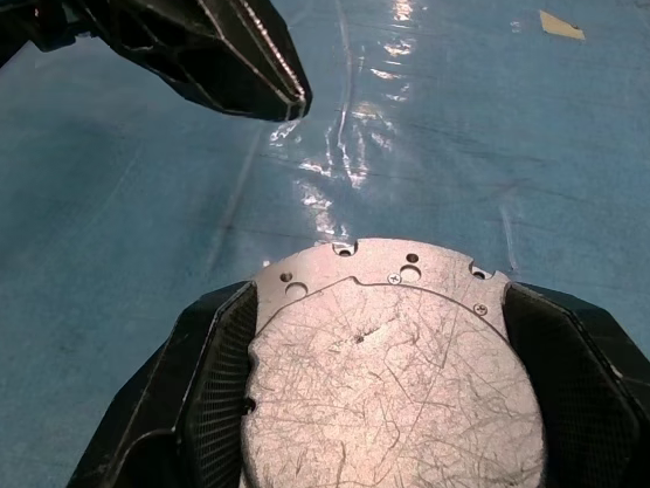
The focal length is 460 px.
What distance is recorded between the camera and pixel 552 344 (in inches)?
3.19

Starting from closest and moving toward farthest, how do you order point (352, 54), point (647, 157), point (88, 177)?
point (88, 177), point (647, 157), point (352, 54)

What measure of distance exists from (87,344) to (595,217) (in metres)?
0.185

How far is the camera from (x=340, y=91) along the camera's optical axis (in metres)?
0.216

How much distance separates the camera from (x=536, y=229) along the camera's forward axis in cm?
17.2

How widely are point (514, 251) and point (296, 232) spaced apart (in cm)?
7.9

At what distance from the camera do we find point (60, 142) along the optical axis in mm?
185

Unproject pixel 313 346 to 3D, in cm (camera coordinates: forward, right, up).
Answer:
(8.9, -0.2, -2.0)

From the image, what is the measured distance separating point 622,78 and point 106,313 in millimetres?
264

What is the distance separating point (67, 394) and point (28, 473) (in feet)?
0.066

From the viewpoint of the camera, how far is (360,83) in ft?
0.726

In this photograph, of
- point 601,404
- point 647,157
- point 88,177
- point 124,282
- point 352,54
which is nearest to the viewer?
point 601,404

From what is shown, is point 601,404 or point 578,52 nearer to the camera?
point 601,404

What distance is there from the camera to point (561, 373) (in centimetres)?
7.7

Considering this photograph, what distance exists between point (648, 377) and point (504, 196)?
12.6 centimetres

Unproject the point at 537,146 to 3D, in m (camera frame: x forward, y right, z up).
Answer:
(0.201, 0.092, 0.042)

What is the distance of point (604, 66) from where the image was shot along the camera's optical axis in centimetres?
24.4

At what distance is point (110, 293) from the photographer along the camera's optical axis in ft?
0.476

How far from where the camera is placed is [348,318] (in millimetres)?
93

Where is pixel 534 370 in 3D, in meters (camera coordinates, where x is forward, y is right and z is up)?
(0.087, 0.040, -0.024)

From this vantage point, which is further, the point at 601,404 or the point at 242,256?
the point at 242,256

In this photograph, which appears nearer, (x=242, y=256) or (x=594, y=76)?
(x=242, y=256)

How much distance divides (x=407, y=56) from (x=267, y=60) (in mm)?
170
